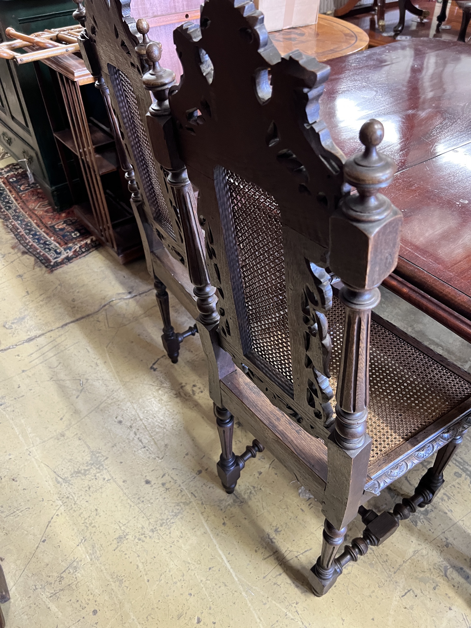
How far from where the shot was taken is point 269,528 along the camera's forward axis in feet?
4.88

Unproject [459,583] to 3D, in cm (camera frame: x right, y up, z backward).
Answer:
(62, -75, -135)

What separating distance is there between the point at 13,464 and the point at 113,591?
0.60 metres

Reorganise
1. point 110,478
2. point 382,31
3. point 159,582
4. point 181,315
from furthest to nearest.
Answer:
point 382,31 > point 181,315 > point 110,478 > point 159,582

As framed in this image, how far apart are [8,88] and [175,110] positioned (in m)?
2.48

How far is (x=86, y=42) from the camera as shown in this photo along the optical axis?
1305 millimetres

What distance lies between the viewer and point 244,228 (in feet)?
2.73

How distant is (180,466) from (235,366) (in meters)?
0.59

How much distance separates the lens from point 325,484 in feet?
3.29

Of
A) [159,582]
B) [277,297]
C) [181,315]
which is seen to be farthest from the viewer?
[181,315]

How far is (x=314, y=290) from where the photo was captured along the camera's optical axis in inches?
27.8

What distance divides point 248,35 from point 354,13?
4.27 meters

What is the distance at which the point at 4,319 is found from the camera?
2.27 meters

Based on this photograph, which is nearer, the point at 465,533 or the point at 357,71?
the point at 465,533

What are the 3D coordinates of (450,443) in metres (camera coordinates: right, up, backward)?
(0.56, -0.34, -1.25)

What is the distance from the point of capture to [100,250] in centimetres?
265

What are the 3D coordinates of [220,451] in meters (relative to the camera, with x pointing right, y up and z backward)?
(-0.05, -0.49, -1.71)

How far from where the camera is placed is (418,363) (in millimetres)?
1231

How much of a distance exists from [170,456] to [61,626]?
573 mm

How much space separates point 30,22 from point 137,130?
1.70m

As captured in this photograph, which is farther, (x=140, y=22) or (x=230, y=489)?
(x=230, y=489)

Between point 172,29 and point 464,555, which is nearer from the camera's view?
point 464,555

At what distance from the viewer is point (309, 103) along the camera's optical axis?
21.0 inches
